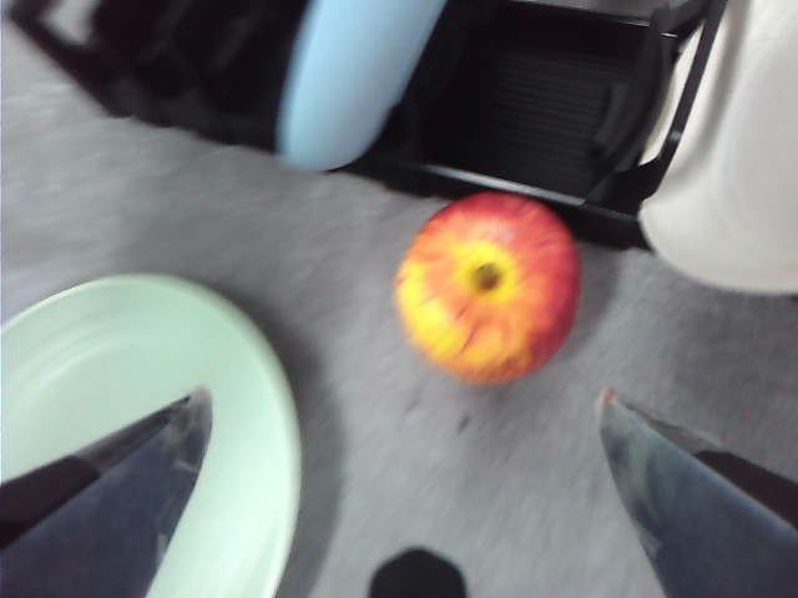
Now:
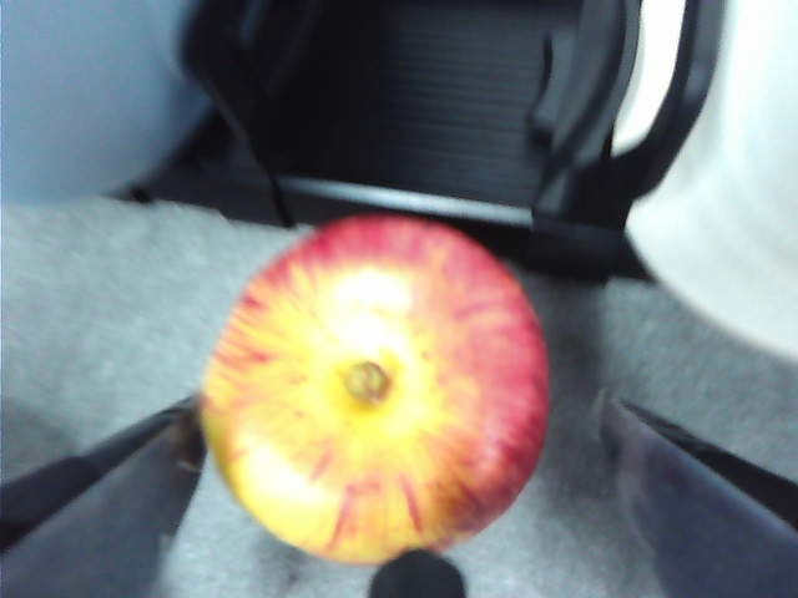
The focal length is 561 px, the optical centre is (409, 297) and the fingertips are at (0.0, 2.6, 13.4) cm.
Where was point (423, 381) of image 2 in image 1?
[517, 275]
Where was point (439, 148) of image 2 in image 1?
[529, 154]
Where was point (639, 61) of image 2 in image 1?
[666, 104]
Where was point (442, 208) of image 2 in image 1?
[527, 192]
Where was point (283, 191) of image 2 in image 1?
[430, 173]
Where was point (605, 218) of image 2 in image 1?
[628, 210]
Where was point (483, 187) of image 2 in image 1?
[555, 181]
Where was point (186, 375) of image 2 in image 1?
[354, 281]
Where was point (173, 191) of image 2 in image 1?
[354, 168]
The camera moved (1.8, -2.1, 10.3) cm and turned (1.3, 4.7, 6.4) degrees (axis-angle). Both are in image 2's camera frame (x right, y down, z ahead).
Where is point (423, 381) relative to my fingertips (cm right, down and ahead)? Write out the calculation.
In image 1: (517, 275)
Lens distortion: small
Corrected for the turn = (517, 275) rotated by (-1.3, -4.7, -6.4) degrees = (468, 279)
Disparity in y = 279 - 381 = -102 px
Pixels from centre = 279 - 297 = -18 px
Depth = (focal length * move down - pixels from centre * move ahead) / disparity = (561 * (-2.1) - (-18) * 10.3) / (-102) = (-1178.1 - (-185.4)) / (-102) = -992.7 / (-102) = 9.7 cm
Right of the camera = (x - centre x) * depth / focal length = (423 - 409) * 9.7 / 561 = 0.2 cm
Down from the camera = (y - centre y) * depth / focal length = (381 - 297) * 9.7 / 561 = 1.5 cm
Offset = (right, down, depth) - fingertips = (0.2, 1.5, 9.7) - (0.0, 2.6, 13.4) = (0.2, -1.1, -3.7) cm
Between the fingers? no
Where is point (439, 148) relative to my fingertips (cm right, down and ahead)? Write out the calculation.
In image 1: (529, 154)
Lens distortion: small, but the parallax is too slight for a reliable depth
Estimated depth: about 18.3 cm
Right of the camera = (x - centre x) * depth / focal length = (439 - 409) * 18.3 / 561 = 1.0 cm
Down from the camera = (y - centre y) * depth / focal length = (148 - 297) * 18.3 / 561 = -4.9 cm
Offset = (right, down, depth) - fingertips = (1.0, -4.9, 18.3) - (0.0, 2.6, 13.4) = (1.0, -7.5, 4.9) cm
Between the fingers? no
